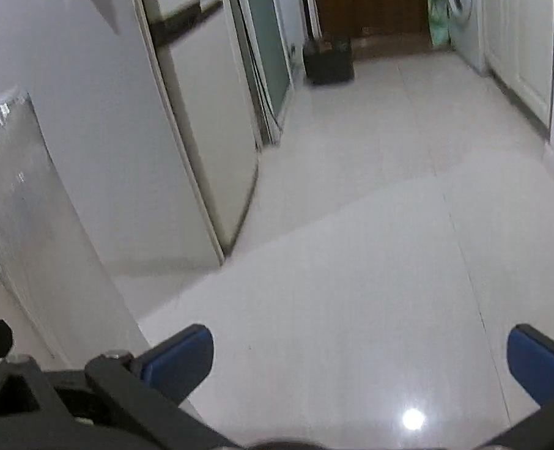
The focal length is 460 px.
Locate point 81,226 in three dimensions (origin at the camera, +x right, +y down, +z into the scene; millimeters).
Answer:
(-262, 3, 564)

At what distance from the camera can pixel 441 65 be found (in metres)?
2.315

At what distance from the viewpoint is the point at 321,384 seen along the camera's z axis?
93.4cm

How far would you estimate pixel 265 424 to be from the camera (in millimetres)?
885

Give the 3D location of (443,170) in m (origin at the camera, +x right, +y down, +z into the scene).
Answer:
(0.561, -0.186, 1.469)

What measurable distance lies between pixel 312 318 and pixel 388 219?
0.421m

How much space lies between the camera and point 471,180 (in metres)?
1.394

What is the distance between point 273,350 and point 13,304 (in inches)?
27.98

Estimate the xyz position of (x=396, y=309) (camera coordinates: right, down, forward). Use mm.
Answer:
(282, 203, 1050)

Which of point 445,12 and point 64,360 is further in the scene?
point 445,12

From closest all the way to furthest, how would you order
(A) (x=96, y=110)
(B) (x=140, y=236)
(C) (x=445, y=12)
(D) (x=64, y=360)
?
(D) (x=64, y=360), (A) (x=96, y=110), (B) (x=140, y=236), (C) (x=445, y=12)

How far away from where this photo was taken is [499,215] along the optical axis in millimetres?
1218

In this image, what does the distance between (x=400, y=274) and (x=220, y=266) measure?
521mm

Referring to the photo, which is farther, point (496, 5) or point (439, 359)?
point (496, 5)

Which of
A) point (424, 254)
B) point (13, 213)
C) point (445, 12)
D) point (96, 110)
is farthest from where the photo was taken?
point (445, 12)

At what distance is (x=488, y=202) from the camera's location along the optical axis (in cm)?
128.0

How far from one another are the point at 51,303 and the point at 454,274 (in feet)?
3.076

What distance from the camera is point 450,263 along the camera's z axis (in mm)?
1122

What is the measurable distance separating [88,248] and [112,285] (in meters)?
0.077

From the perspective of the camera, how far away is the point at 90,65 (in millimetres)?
1003

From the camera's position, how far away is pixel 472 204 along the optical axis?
50.82 inches

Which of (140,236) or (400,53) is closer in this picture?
(140,236)

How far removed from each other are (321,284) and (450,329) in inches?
14.26
